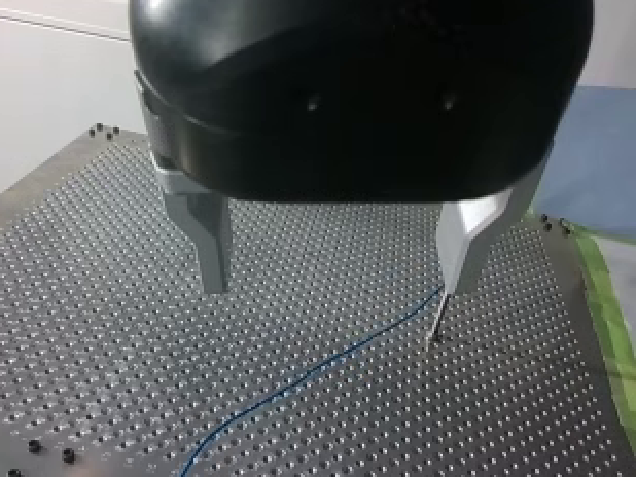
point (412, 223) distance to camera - 0.97 metres
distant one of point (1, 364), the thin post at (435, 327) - the thin post at (435, 327)
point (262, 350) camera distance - 0.66 metres
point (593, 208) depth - 1.17 metres
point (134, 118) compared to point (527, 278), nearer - point (527, 278)
